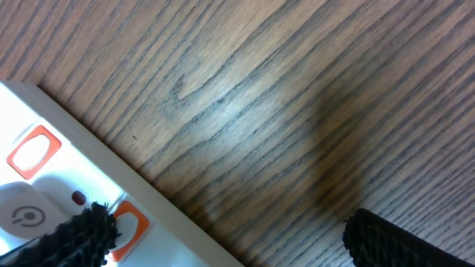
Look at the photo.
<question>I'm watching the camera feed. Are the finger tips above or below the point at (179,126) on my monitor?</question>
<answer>below</answer>
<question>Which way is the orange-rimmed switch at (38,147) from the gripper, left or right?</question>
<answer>left</answer>
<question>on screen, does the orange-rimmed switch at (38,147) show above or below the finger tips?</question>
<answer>above</answer>
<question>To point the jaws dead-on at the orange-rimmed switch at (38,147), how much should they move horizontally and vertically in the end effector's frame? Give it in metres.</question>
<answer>left: 0.089 metres; up: 0.020 metres</answer>
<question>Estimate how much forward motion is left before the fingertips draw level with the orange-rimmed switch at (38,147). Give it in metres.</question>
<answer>0.023 metres</answer>
